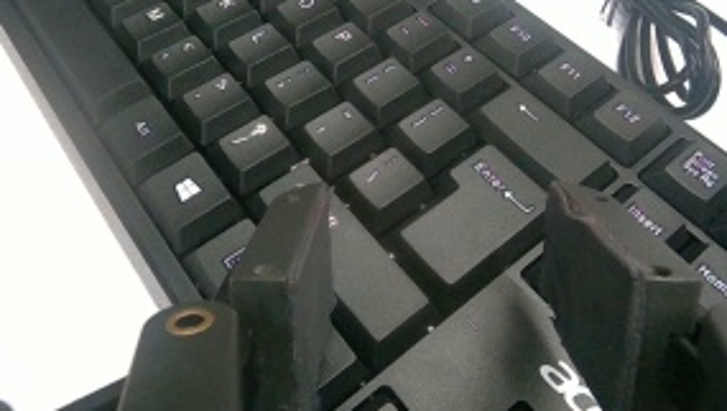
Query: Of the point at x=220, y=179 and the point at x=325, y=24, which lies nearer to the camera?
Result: the point at x=220, y=179
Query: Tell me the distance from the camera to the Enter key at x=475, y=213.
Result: 12.4cm
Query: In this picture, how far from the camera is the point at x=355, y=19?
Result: 16.4cm
